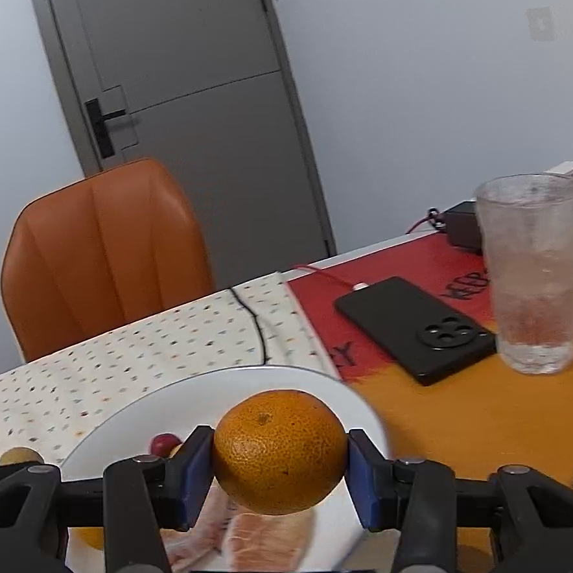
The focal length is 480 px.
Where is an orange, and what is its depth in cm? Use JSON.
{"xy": [281, 445], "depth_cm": 12.1}
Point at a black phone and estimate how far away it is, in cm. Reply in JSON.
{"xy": [429, 337], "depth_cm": 37.1}
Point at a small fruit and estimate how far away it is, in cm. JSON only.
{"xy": [159, 439], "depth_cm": 31.1}
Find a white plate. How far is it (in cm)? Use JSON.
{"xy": [195, 402], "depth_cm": 33.9}
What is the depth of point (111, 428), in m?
0.321
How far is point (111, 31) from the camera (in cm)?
153.4
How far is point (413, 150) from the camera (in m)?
1.137
